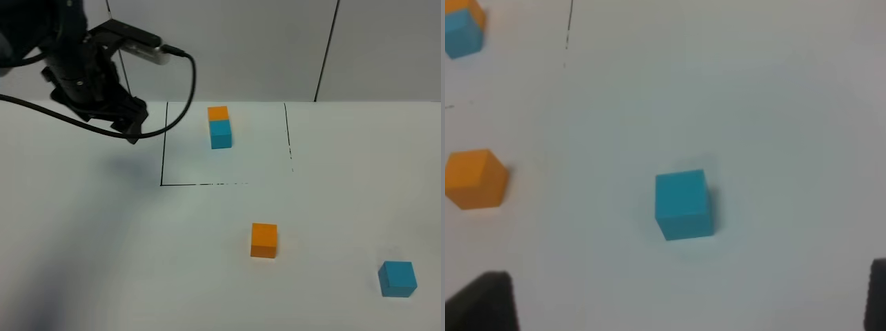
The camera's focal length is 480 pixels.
Along the viewing direction, how far away is the cyan cube at (684, 204)? Tell me briefly.
Answer: 372 millimeters.
Who is nearer to the camera, the point at (588, 7) or the point at (805, 164)? Answer in a sentence.
Answer: The closer one is the point at (805, 164).
Say the depth of the point at (817, 31). Tell me briefly.
Answer: Roughly 512 millimeters.
Which lies at a shorter distance from the camera: the point at (566, 73) or the point at (457, 233)? Answer in a sentence.
Answer: The point at (457, 233) is the nearer one.
camera to the orange cube at (472, 180) distance pls
Tell me briefly.
Answer: Roughly 434 millimeters.
